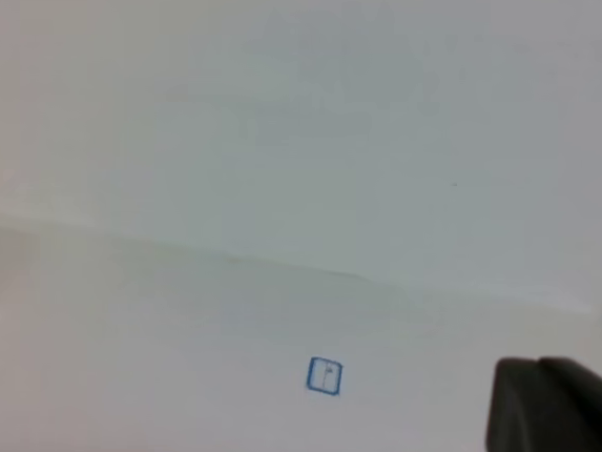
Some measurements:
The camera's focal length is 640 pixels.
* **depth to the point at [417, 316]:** 61 centimeters
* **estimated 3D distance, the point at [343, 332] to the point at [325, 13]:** 27 centimeters
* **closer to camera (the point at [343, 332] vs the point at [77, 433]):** The point at [77, 433]
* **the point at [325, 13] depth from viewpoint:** 52 centimeters
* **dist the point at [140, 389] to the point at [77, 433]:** 6 centimeters
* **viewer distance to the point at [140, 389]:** 43 centimeters
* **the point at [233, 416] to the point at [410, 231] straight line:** 28 centimeters
